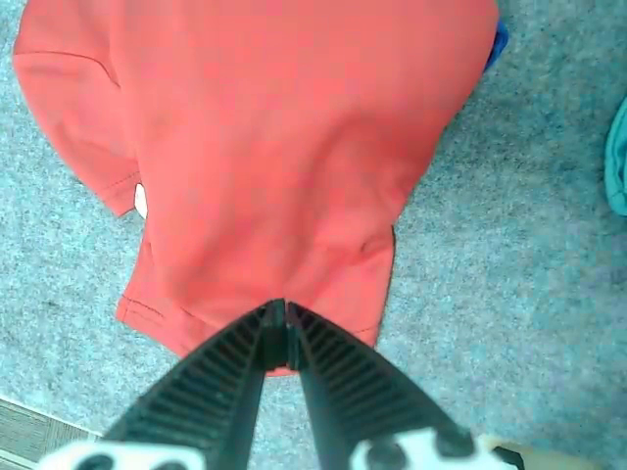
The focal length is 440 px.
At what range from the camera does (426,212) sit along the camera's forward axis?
9.23 inches

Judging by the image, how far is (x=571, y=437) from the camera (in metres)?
0.244

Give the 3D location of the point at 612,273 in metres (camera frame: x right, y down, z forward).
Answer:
(0.154, 0.020, 0.227)

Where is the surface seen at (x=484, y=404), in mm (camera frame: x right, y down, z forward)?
(96, 95, 248)

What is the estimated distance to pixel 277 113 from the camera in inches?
6.87

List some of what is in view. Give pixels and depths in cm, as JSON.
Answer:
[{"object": "red shirt", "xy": [265, 147], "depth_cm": 18.1}, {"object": "light wooden strip", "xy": [24, 431], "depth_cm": 109.0}, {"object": "covering", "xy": [509, 295], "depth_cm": 23.6}]

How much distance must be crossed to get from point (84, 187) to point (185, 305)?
0.314 ft

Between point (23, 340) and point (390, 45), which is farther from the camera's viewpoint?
point (23, 340)

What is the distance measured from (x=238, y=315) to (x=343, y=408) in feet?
0.527

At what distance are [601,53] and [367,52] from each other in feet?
0.405

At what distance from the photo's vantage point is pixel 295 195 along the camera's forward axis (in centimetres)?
19.7

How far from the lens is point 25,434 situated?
1.089 meters

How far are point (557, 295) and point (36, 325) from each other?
12.14 inches

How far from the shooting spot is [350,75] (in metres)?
0.172

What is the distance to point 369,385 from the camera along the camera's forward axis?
0.093m

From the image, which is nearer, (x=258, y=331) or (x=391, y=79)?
(x=258, y=331)

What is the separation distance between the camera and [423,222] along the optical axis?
236mm
